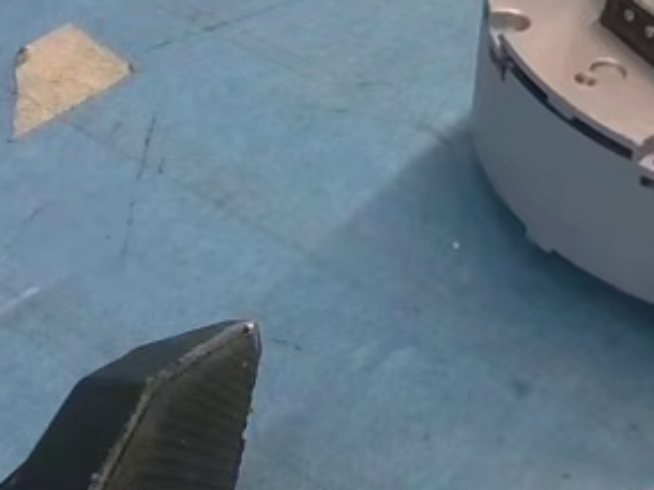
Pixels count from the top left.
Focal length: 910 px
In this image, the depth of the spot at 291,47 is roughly 20.1 centimeters.
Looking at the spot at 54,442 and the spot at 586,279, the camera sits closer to the spot at 54,442.
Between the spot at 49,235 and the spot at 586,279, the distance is 9.0 centimeters.
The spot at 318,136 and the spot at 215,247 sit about 3.4 centimeters from each other.
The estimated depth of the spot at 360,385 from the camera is 13.5 centimeters.
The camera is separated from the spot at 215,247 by 15.7 centimeters.
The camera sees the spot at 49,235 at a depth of 16.0 centimeters.
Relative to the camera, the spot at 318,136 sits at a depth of 17.8 centimeters.
